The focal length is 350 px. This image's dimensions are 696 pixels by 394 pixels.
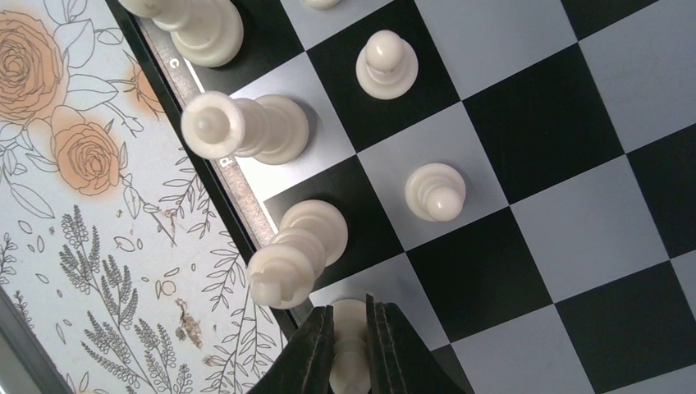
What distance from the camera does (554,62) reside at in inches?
3.54

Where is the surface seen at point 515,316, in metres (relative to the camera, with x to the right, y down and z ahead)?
(0.048, 0.034, 0.102)

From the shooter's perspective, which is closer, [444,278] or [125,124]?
[444,278]

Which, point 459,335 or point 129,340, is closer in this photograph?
point 459,335

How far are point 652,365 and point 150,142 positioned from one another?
17.3cm

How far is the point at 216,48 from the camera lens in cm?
9.3

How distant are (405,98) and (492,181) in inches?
1.29

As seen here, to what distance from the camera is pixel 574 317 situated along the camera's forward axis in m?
0.100

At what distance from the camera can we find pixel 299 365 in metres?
0.062

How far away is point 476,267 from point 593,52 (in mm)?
63

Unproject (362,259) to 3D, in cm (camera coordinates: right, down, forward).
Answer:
(0.4, 1.8, 10.4)

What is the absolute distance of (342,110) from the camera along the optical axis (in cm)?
9.8

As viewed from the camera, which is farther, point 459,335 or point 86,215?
point 86,215

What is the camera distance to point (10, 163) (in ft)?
0.438

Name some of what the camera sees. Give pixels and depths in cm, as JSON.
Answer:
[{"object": "black-and-white chequered board", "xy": [533, 123], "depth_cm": 9.3}]

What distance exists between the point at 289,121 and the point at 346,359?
61 mm

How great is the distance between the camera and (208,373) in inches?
5.39

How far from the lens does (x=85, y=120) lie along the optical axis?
12.7 cm
